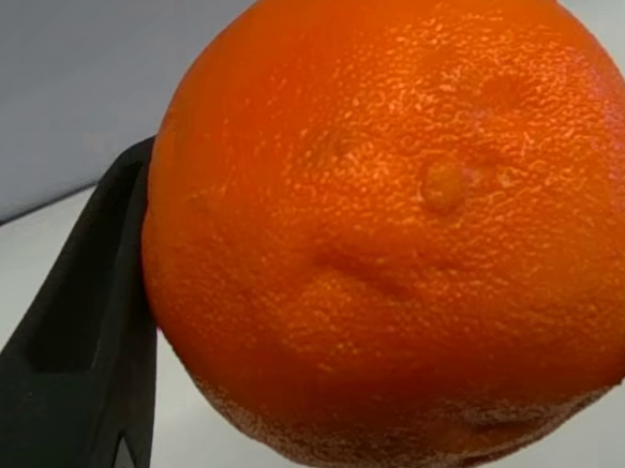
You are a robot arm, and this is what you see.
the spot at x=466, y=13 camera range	8 cm
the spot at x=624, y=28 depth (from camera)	44 cm
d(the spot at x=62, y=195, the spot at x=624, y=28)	37 cm
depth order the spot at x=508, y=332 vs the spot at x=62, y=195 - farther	The spot at x=62, y=195
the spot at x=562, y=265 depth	7 cm
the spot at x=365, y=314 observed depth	7 cm
